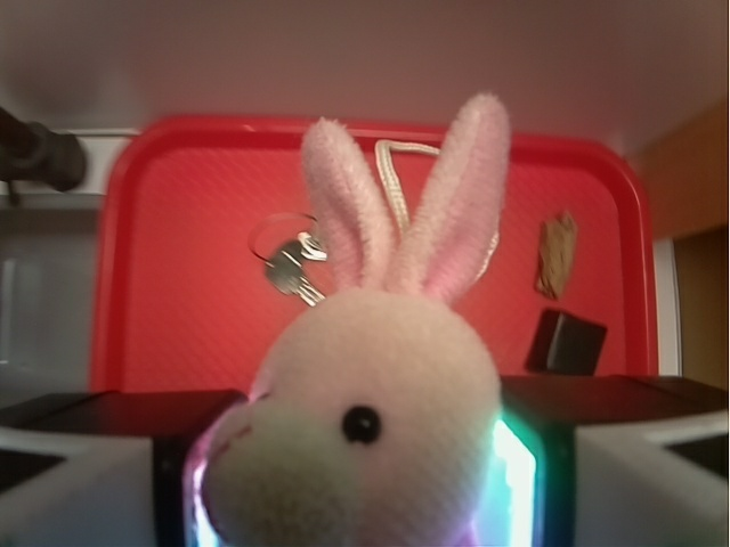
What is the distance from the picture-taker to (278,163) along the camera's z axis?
0.953ft

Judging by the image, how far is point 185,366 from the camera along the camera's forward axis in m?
0.268

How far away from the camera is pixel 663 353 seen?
0.975ft

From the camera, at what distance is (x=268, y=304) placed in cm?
27.7

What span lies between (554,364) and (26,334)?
40.1 centimetres

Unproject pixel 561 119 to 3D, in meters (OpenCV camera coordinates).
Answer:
(0.163, -0.121, 0.274)

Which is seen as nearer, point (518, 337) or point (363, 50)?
point (363, 50)

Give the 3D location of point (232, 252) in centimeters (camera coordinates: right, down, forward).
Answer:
(-8.6, -2.0, 28.0)

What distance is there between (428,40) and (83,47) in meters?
0.206

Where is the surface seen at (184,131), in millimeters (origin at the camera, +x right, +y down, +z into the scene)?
(-122, -111, 276)

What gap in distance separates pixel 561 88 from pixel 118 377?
367 millimetres

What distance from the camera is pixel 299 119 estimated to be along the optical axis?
11.11 inches

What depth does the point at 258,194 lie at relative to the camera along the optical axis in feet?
0.940

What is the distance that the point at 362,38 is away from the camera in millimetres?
209

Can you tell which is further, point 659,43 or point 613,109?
point 613,109

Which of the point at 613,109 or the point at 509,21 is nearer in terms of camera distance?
the point at 509,21

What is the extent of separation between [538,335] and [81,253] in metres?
0.360

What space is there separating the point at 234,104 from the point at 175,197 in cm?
8.3

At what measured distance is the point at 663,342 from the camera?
0.979 ft

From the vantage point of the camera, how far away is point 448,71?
234 millimetres

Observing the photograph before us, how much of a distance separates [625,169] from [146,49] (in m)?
0.367
